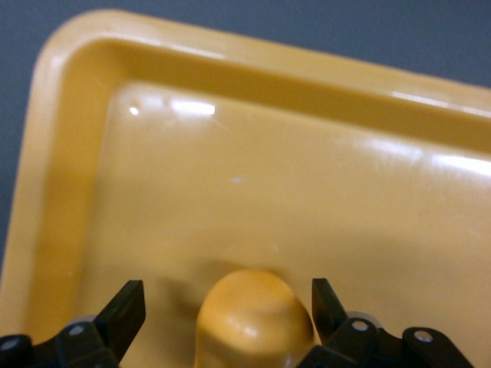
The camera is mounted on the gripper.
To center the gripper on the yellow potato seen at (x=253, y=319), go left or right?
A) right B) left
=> A
